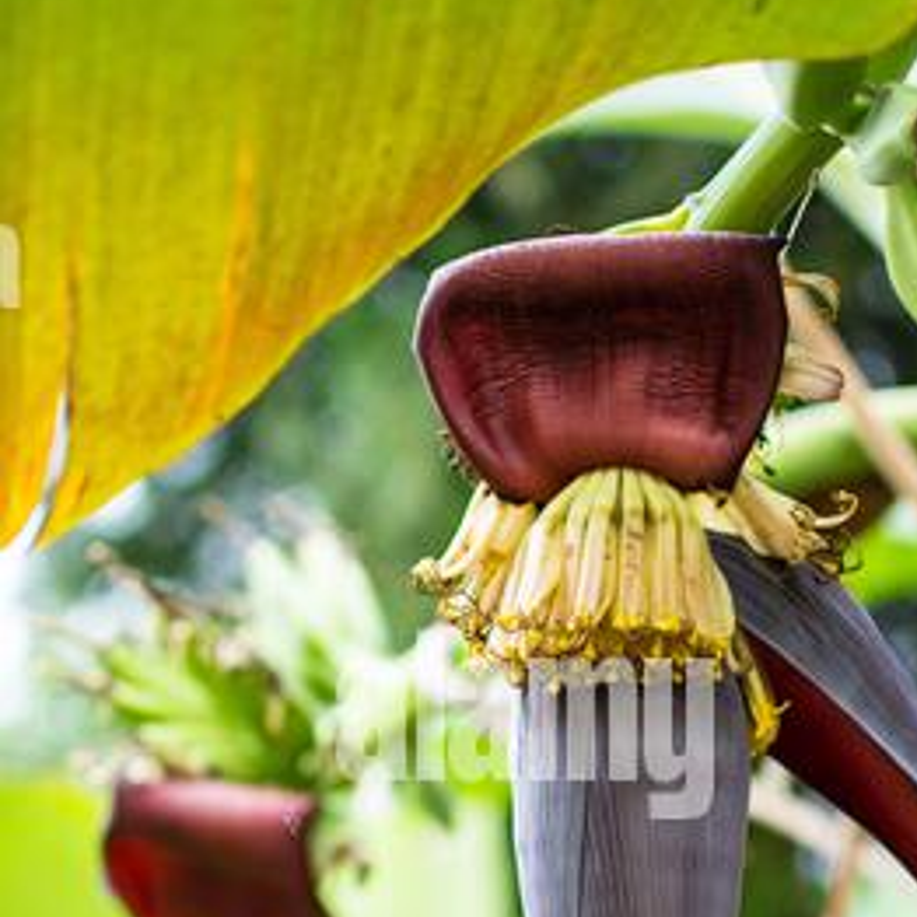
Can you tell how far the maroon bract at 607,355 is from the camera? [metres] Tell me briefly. The maroon bract at 607,355 lies at roughly 1.23 m from the camera.
